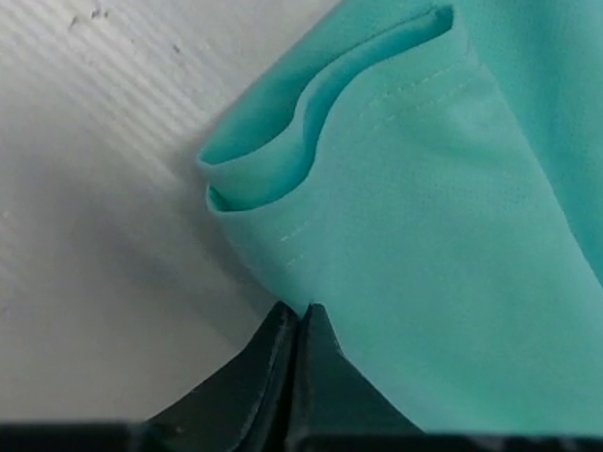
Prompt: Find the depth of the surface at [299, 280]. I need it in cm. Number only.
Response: 15.9

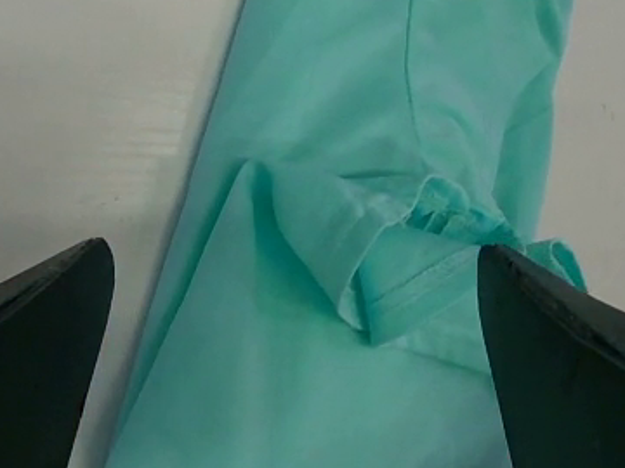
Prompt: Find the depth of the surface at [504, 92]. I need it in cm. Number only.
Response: 37.7

